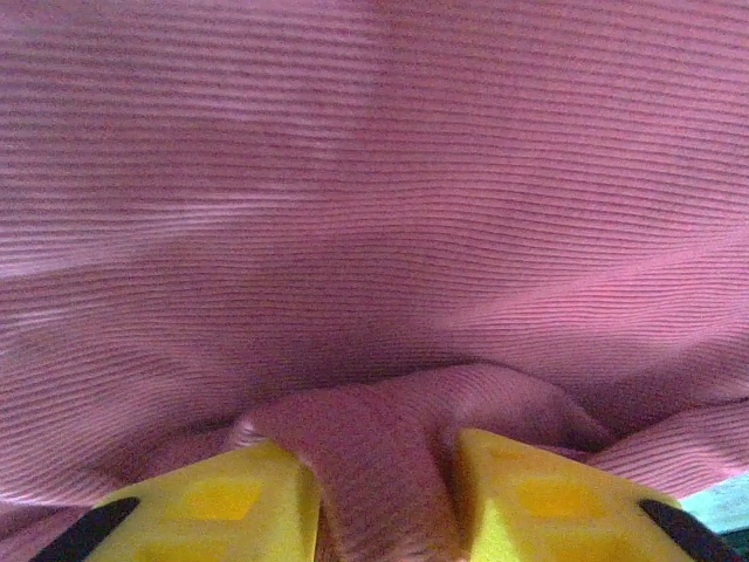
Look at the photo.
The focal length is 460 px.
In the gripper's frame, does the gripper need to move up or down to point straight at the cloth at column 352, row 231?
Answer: up
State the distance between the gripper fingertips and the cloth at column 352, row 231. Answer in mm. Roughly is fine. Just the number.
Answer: 46
